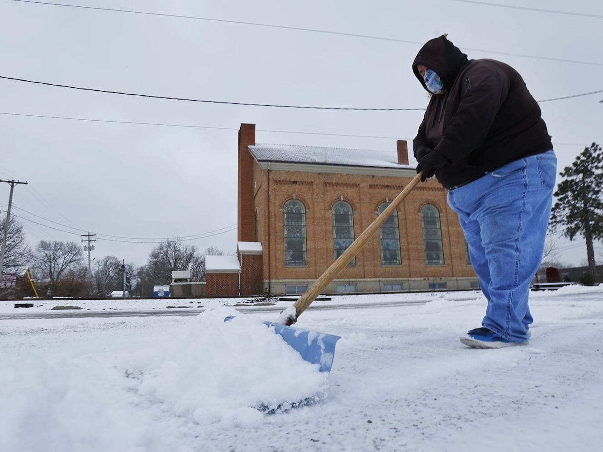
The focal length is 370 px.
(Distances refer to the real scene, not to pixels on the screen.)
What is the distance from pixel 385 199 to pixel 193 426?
27.3 m

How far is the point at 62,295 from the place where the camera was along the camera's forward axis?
3250 centimetres

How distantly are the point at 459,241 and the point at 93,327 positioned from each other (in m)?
28.1

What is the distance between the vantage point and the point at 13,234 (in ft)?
144

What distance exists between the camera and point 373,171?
27.6 m

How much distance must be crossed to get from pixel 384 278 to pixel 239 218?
12221mm

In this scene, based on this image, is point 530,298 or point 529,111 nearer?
point 529,111

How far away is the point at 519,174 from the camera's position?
2433 mm

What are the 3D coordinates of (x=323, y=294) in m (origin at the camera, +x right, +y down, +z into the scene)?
(1.20, 3.76, 20.38)

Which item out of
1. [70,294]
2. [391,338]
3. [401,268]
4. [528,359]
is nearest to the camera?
[528,359]

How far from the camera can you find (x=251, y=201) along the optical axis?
98.0 ft

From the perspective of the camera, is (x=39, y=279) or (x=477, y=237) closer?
(x=477, y=237)

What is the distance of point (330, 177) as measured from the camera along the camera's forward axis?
26845 millimetres

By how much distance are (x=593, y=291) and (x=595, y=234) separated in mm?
24231

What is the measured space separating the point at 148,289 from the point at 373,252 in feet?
204

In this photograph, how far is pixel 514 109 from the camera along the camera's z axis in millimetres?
2507

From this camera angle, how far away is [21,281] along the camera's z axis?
130ft

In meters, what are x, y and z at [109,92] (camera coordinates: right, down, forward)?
(-6.29, -4.38, 12.15)

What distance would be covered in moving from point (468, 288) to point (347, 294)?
44.5 ft

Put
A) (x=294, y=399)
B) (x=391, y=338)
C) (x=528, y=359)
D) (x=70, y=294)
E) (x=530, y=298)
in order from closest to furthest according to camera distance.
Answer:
(x=294, y=399), (x=528, y=359), (x=391, y=338), (x=530, y=298), (x=70, y=294)

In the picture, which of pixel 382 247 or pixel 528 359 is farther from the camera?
pixel 382 247

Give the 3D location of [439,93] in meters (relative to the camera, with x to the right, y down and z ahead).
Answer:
(1.09, -1.05, 2.92)

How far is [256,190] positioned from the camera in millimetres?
28683
